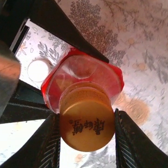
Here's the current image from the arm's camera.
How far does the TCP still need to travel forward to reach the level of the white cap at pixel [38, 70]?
~20 cm.
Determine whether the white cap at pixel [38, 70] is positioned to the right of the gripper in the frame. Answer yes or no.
No.
